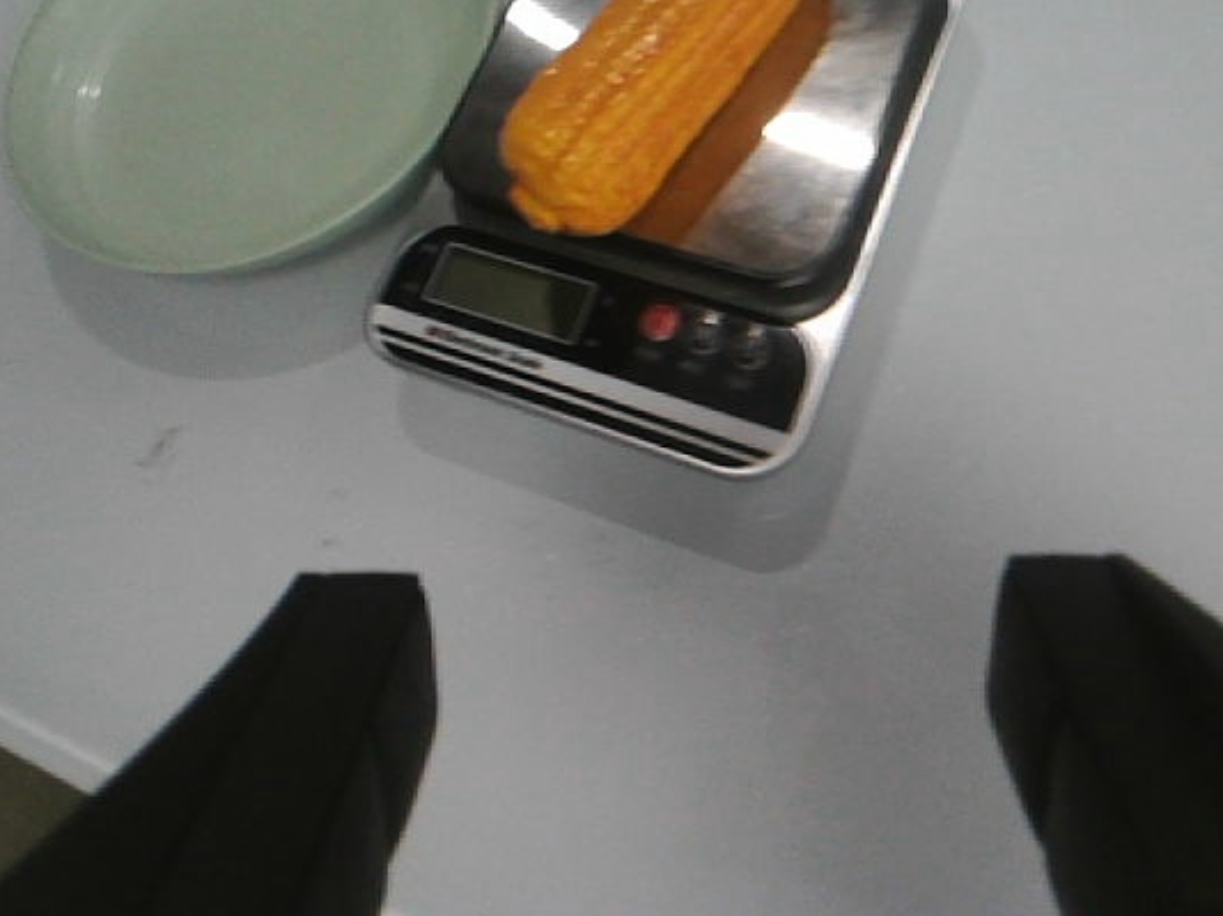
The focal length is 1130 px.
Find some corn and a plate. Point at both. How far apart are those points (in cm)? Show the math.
Corn: at (604, 122), depth: about 31.0 cm
Plate: at (242, 72), depth: about 44.1 cm
Offset in the image plane: about 15.6 cm
Depth offset = 44.1 - 31.0 = 13.1 cm
Distance = sqrt(offset in the image plane^2 + depth offset^2) = sqrt(15.6^2 + 13.1^2) = 20.4 cm
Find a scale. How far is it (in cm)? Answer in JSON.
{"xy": [680, 336], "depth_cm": 33.5}
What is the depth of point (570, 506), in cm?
34.8
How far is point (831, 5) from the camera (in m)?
0.359
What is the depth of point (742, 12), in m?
0.329
